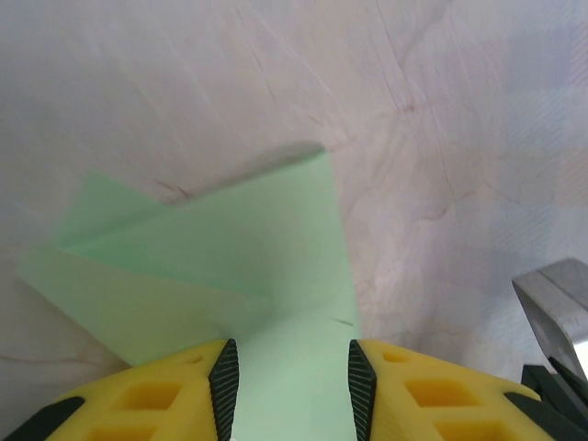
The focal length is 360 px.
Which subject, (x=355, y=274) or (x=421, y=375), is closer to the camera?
(x=421, y=375)

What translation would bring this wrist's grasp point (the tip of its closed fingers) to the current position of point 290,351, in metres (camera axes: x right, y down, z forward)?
(0.000, 0.005, 0.018)

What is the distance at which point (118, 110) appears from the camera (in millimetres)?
70

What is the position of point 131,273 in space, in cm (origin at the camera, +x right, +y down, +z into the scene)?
(-3.3, 1.1, 7.6)

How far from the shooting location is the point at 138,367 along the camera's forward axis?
7.5 centimetres

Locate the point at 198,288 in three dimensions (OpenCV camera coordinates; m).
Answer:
(-0.022, 0.016, 0.087)

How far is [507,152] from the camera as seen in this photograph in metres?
0.208

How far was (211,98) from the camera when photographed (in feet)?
0.271

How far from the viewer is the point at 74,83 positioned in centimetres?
6.5

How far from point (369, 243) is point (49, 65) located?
10.4cm

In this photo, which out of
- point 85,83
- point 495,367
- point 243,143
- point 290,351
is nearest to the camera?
point 85,83

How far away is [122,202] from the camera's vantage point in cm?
7.3

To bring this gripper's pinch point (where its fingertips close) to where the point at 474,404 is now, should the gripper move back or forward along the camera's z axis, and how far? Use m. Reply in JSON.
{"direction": "back", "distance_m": 0.032}

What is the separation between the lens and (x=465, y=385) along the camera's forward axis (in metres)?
0.065

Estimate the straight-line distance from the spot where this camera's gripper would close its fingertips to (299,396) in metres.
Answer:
0.033

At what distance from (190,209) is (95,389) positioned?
4.0cm

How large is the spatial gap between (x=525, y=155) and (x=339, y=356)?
0.628 feet

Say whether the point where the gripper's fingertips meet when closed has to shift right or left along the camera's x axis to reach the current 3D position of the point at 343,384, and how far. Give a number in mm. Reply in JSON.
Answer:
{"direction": "right", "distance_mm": 19}

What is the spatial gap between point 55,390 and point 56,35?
66mm

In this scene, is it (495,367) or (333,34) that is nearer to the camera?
(333,34)

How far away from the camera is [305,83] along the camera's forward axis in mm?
100

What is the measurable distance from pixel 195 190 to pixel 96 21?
37 mm

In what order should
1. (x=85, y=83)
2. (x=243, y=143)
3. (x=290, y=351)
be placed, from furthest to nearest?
(x=290, y=351) > (x=243, y=143) > (x=85, y=83)

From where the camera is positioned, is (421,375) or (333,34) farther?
(333,34)

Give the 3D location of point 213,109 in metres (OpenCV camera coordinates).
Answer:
(-0.017, -0.026, 0.083)

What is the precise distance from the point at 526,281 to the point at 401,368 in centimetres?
9.1

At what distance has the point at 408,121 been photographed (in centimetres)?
13.7
